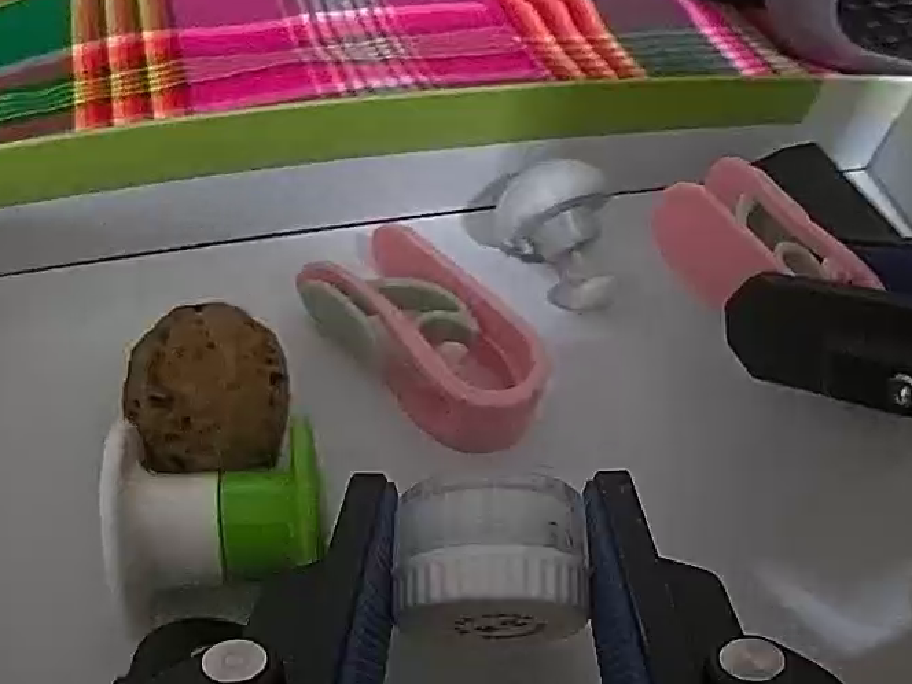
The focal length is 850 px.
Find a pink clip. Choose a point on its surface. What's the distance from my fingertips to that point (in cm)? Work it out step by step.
Where the fingertips would meet: pixel (485, 504), depth ~ 13.1 cm
Pink clip: pixel (728, 227), depth ~ 15.1 cm
Forward = object depth - fingertip depth = 15.1 - 13.1 = 2.0 cm
Right of the fingertips ~ 4.5 cm
Down from the fingertips ~ -4.5 cm
Total distance = sqrt(forward**2 + right**2 + down**2) = sqrt(2.0**2 + 4.5**2 + (-4.5)**2) = 6.7 cm
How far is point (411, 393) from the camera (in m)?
0.149
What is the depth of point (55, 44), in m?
0.210
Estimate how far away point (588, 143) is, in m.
0.185
